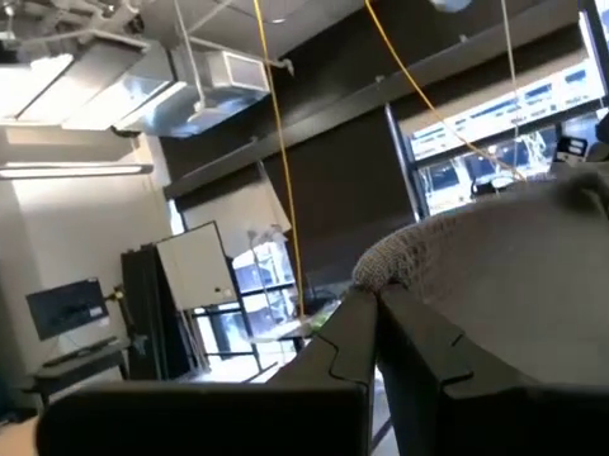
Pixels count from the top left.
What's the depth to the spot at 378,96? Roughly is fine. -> Somewhere near 3.4m.
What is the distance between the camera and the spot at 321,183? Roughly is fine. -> It's roughly 3.9m from the lens.
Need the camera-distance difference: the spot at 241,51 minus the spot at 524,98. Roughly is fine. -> by 0.6m
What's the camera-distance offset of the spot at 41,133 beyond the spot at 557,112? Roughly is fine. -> 0.9m farther.
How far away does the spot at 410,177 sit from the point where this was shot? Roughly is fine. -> The spot at 410,177 sits about 3.5m away.
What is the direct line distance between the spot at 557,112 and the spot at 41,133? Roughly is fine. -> About 4.2m apart.
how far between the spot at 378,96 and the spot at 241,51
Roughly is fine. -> Looks like 1.2m.
